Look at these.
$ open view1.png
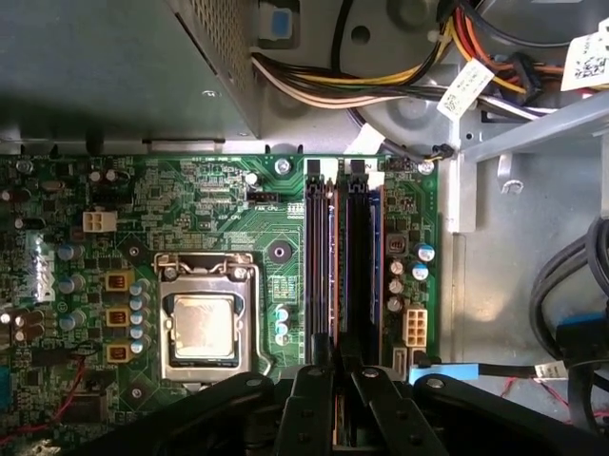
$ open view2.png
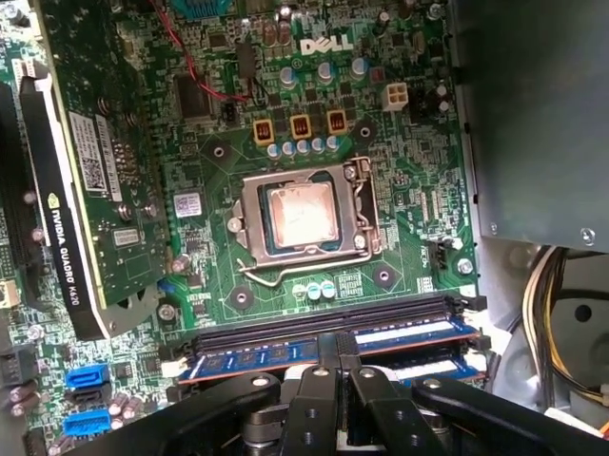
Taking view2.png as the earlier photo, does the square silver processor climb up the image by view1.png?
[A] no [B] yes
A
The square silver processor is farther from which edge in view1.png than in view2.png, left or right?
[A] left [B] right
B
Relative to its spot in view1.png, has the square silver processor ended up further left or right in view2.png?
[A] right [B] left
A
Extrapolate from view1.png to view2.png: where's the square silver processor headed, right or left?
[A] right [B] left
A
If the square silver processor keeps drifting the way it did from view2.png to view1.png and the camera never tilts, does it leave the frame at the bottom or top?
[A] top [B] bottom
B
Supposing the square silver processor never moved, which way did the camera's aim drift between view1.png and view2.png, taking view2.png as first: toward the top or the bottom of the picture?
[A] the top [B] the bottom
A
